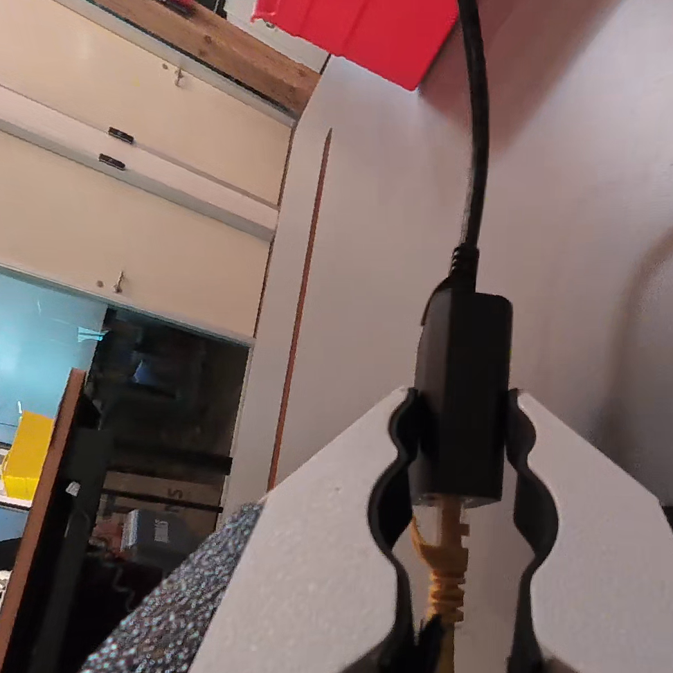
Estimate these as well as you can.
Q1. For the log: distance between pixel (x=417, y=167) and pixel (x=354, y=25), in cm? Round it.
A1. They're about 9 cm apart.

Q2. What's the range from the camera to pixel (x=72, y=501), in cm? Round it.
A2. 161 cm from the camera.

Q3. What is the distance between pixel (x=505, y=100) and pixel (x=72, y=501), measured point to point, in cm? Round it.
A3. Somewhere around 163 cm.

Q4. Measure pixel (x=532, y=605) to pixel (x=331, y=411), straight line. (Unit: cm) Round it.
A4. 31 cm or so.

